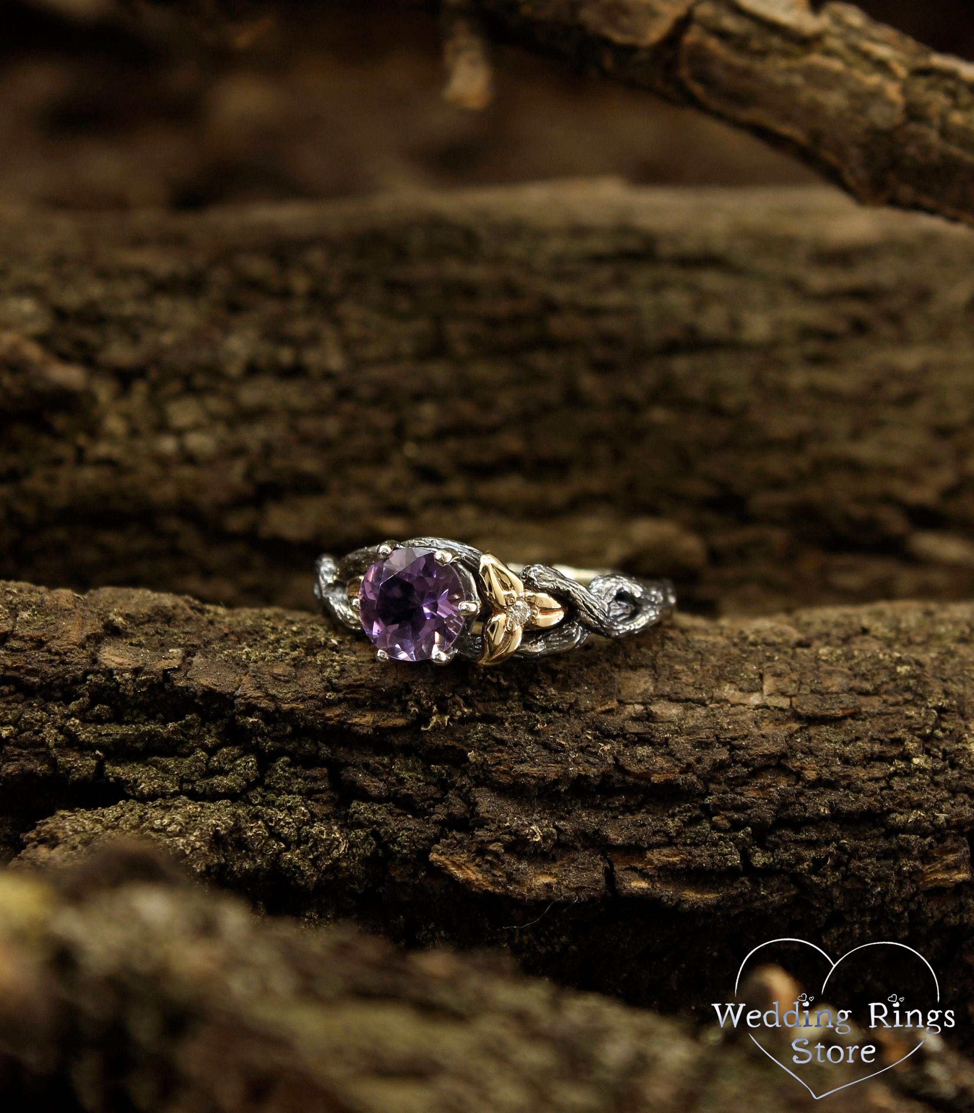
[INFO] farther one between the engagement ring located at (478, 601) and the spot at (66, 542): spot at (66, 542)
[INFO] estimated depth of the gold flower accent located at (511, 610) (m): 0.078
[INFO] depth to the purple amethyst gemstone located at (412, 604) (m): 0.078
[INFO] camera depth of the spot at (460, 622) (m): 0.078
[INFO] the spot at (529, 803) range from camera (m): 0.077
